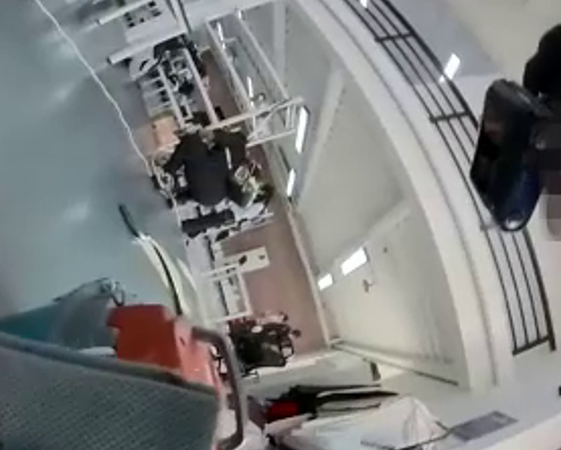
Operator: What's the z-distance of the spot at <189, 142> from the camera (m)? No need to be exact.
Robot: 2.70 m
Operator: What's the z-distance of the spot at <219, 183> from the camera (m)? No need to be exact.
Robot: 2.76 m
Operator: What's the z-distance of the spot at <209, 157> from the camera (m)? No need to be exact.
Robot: 2.71 m
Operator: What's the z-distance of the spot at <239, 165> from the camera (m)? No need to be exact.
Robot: 2.82 m
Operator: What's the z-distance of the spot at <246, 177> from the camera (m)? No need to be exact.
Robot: 2.83 m
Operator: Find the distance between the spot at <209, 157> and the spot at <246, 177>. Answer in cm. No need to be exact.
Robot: 37 cm
